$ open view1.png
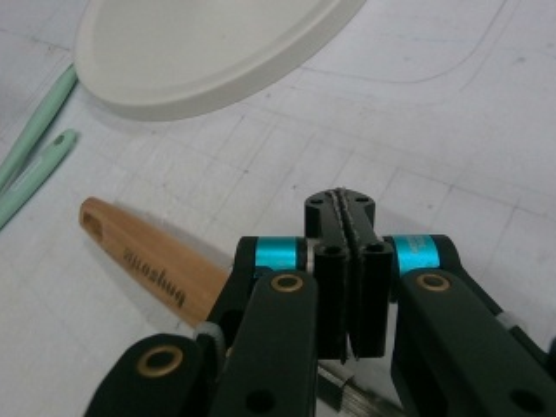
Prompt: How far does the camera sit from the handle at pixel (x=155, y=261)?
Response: 146 mm from the camera.

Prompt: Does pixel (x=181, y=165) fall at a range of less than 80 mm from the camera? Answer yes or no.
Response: No

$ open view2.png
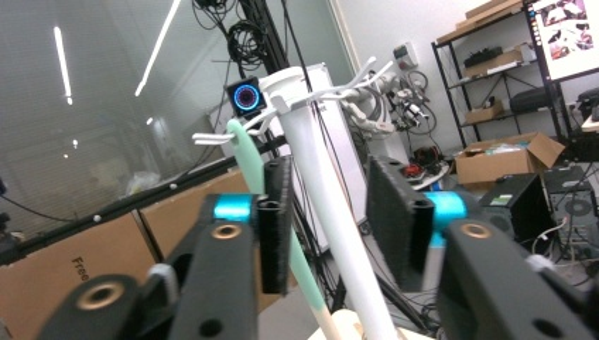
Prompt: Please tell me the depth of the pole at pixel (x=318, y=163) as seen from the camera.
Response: 167 mm from the camera.

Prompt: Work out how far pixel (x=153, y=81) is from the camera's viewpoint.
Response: Looks like 2615 mm.

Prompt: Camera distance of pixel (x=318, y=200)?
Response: 170 mm.

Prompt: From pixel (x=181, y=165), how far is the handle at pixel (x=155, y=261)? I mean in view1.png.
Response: Roughly 52 mm in a straight line.

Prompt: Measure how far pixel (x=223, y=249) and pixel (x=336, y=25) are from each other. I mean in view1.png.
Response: Somewhere around 113 mm.

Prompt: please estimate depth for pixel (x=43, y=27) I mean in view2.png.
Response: Approximately 2233 mm.

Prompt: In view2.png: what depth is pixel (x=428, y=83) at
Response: It's about 3178 mm away.

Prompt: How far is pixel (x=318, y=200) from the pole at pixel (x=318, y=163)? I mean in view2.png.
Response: Somewhere around 21 mm.

